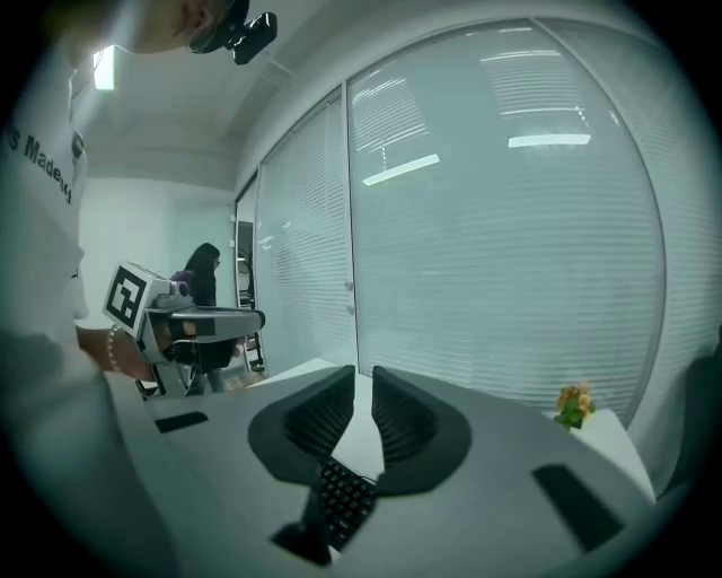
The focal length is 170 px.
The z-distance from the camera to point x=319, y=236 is 80.1 cm.
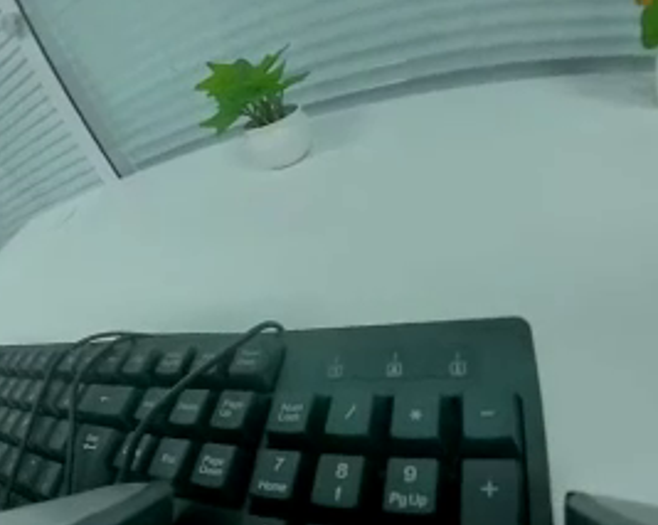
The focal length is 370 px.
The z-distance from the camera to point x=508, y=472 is 8.1 cm.
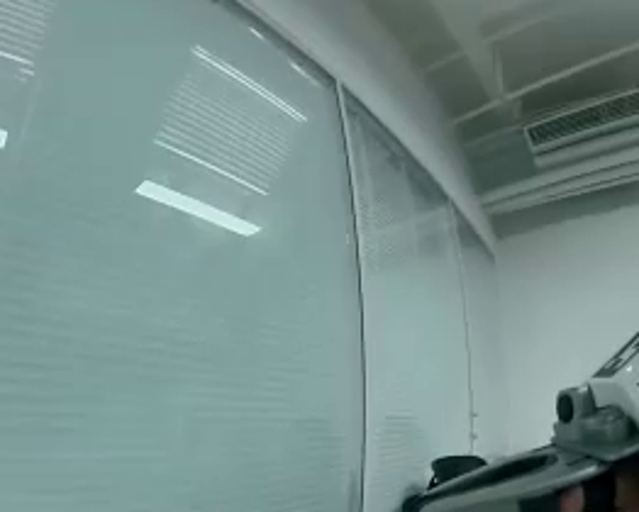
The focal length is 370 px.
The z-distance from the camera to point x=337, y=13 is 163.2 cm.
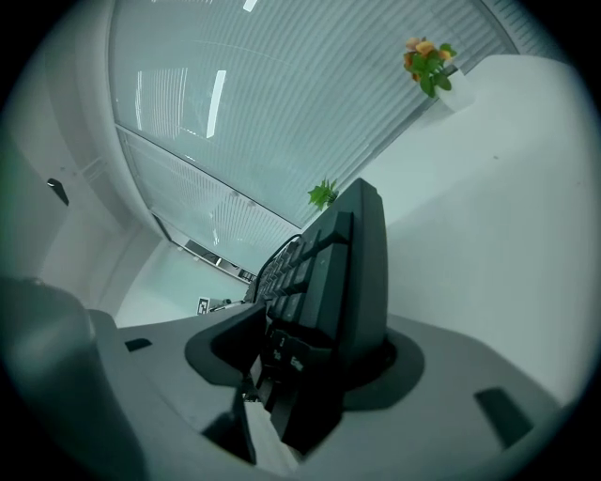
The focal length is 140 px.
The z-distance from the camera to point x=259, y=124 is 39.0 cm.
